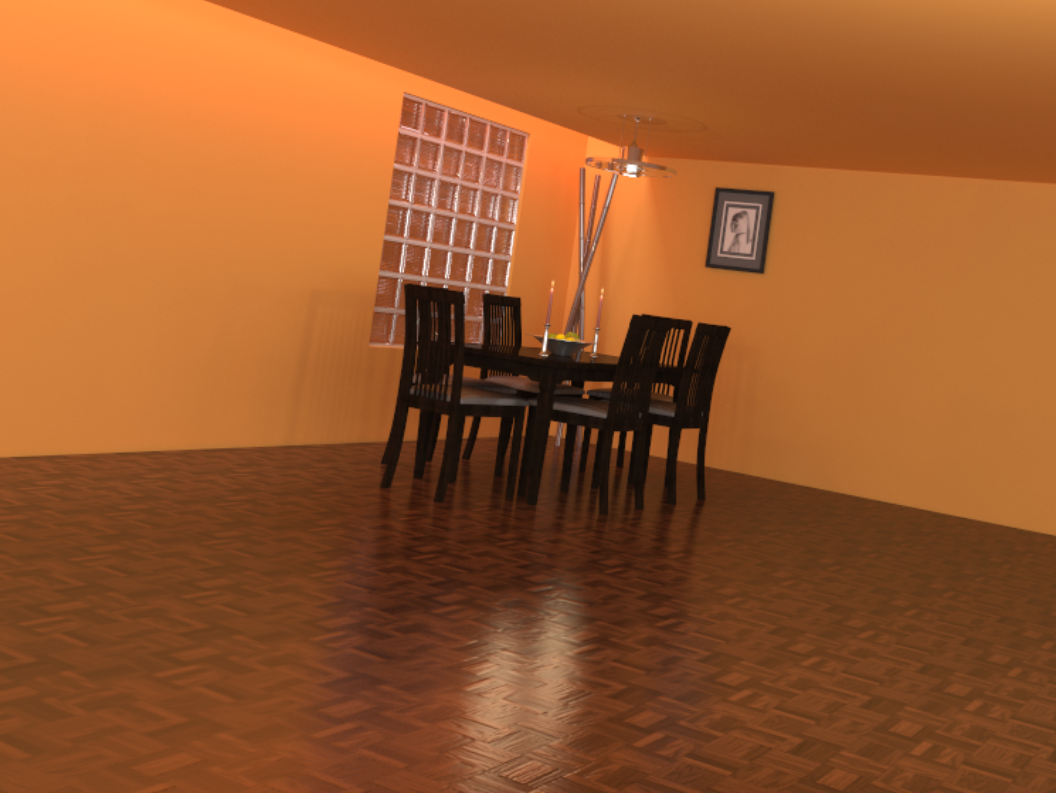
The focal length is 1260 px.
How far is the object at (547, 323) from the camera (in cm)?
533.1
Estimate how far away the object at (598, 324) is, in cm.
584.7
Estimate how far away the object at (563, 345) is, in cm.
559.8
